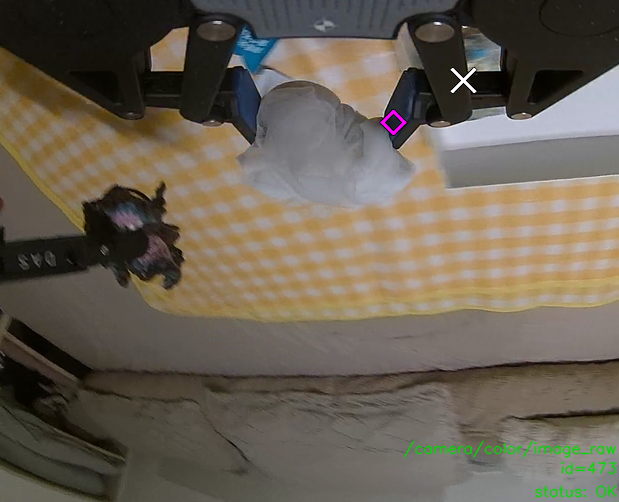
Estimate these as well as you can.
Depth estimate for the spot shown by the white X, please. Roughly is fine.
7 cm
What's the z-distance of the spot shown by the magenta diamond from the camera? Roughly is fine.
12 cm
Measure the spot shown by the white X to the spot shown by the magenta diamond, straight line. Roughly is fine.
5 cm
